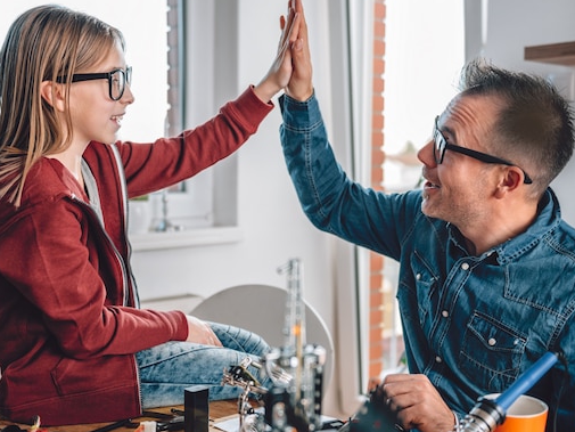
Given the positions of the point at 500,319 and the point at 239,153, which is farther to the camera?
the point at 239,153

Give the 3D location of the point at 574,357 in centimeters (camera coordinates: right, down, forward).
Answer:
(47, 23, 122)

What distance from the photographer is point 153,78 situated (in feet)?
8.65

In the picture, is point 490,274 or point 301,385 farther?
point 490,274

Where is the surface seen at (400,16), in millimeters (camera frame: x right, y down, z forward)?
(432, -764, 2888)

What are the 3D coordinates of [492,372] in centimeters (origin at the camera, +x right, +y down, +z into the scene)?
(36, 27, 132)

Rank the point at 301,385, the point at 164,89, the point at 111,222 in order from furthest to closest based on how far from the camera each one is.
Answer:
the point at 164,89, the point at 111,222, the point at 301,385

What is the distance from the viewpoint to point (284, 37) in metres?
1.73

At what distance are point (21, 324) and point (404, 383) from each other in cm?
66

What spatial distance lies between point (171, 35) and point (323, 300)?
1183 millimetres

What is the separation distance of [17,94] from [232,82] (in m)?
1.36

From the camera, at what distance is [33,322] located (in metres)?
1.30

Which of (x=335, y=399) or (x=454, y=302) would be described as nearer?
(x=454, y=302)

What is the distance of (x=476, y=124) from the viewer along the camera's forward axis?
4.71ft

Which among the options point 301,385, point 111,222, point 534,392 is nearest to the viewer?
point 301,385

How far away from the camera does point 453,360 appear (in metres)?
1.39

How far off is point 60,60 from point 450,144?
2.49ft

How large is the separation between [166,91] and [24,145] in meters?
1.33

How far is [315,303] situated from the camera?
298 centimetres

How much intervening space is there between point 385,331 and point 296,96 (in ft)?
5.63

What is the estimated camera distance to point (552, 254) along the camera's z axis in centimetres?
134

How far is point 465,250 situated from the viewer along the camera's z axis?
1468 millimetres

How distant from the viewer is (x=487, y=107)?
4.73ft
